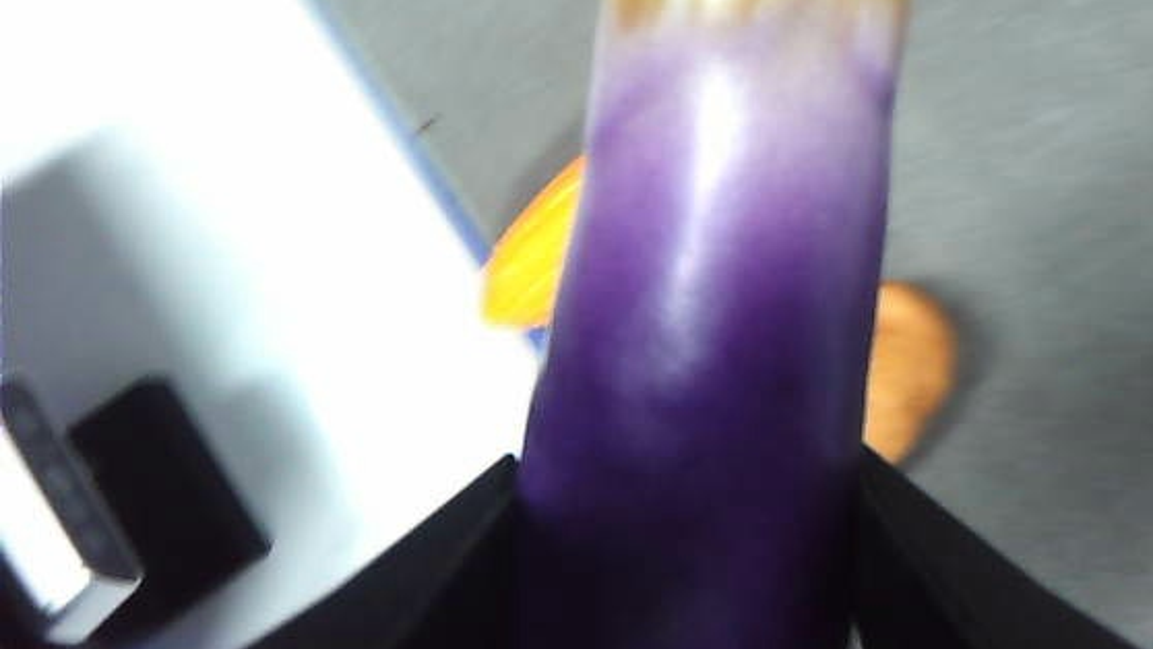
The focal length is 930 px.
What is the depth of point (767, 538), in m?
0.092
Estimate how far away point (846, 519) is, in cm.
10.4
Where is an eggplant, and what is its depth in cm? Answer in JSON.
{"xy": [713, 385], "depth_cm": 9.1}
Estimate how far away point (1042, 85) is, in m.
0.373
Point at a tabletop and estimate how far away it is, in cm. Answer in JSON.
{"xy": [1116, 176], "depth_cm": 36.8}
